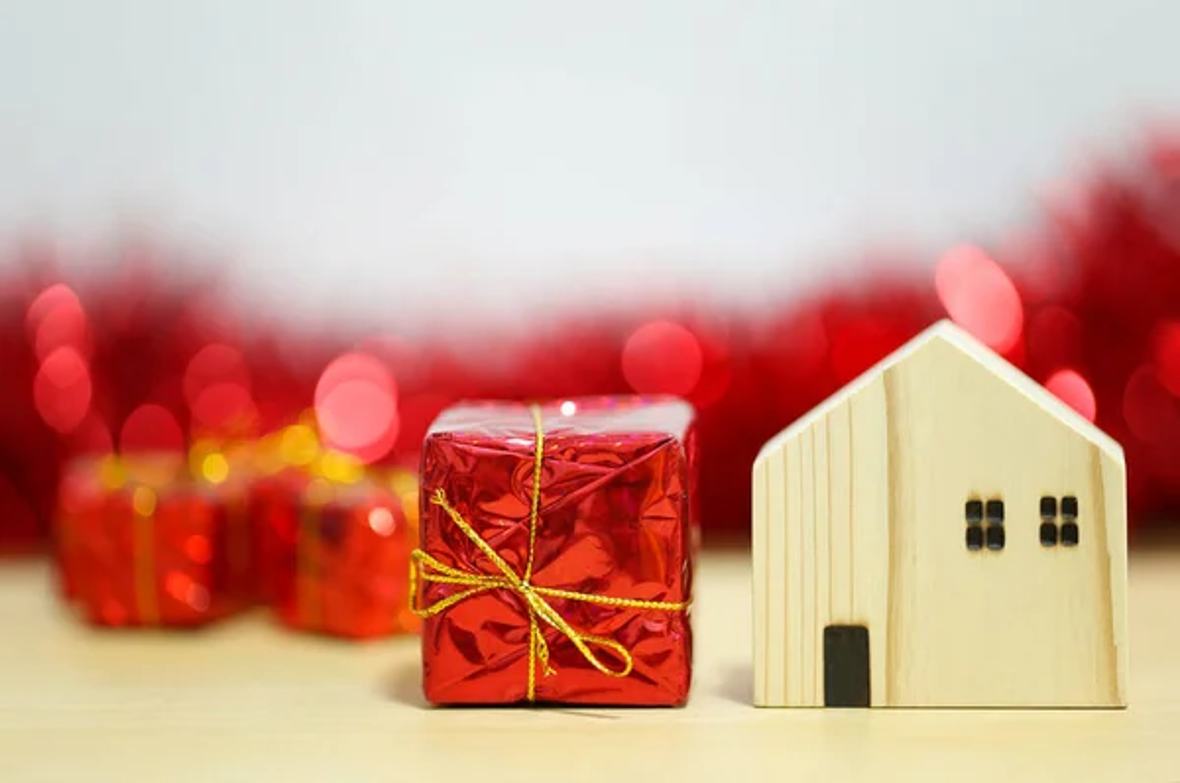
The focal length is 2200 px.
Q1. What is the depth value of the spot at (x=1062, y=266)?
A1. 459 mm

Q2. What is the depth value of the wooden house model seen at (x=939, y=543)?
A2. 350 mm

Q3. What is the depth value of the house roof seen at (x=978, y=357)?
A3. 351 mm

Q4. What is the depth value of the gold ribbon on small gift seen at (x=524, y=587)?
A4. 355 mm

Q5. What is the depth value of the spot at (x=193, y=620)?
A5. 414 mm

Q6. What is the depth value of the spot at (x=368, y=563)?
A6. 401 mm

